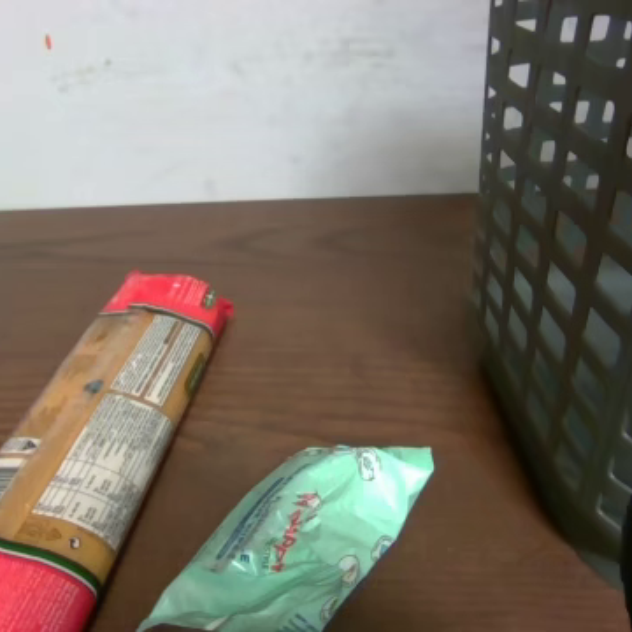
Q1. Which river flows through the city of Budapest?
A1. The Danube

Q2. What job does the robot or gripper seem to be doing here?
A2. It may be about to put the packaged items into a container, though nothing is clearly being moved yet.

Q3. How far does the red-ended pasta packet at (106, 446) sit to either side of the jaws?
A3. 6.8 centimetres left.

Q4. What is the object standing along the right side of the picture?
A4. A dark plastic basket with holes

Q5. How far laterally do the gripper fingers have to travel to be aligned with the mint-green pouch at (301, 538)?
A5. 2.4 centimetres right.

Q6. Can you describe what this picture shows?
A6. A long packet with red ends and a mint-green plastic pouch lie on a dark wood-patterned surface beside a dark lattice-sided basket, with a whitish wall behind.

